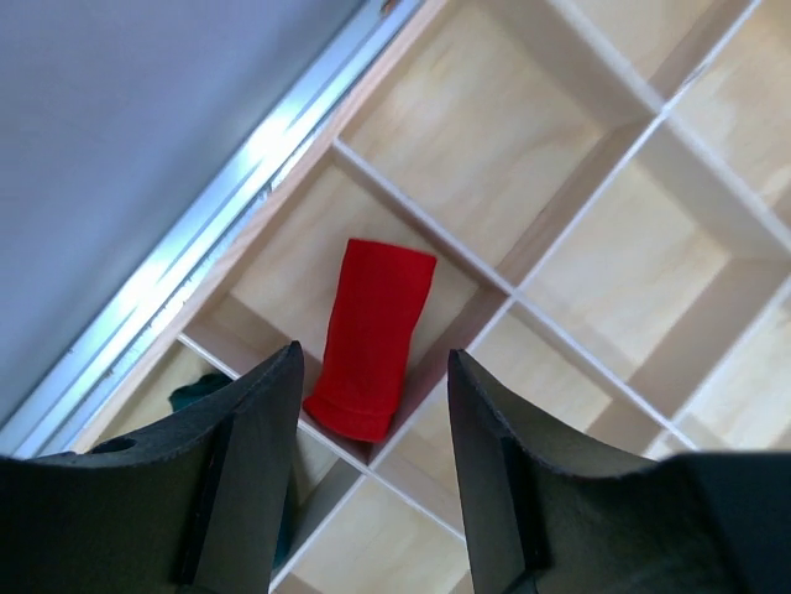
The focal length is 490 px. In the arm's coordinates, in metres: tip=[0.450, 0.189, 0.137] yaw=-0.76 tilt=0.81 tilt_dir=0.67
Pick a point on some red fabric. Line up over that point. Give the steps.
Red fabric: at (386, 279)
Where the gripper would land: (357, 324)
Offset right in the picture ≈ 0.013 m
Offset up in the picture ≈ 0.022 m
Picture right, in the arm's axes = (cos(yaw), sin(yaw)) = (cos(-0.76), sin(-0.76)) = (0.725, -0.689)
Picture up, in the arm's axes = (-sin(yaw), cos(yaw)) = (0.689, 0.725)
Move = offset right × picture right + offset up × picture up = 0.013 × (0.725, -0.689) + 0.022 × (0.689, 0.725) = (0.025, 0.007) m
Goal = tip + move = (0.450, 0.189) + (0.025, 0.007) = (0.475, 0.196) m
Distance to move = √(0.025² + 0.007²) = 0.026 m
Lined up to begin with (within 0.02 m)? 0.026 ≥ 0.02, so no
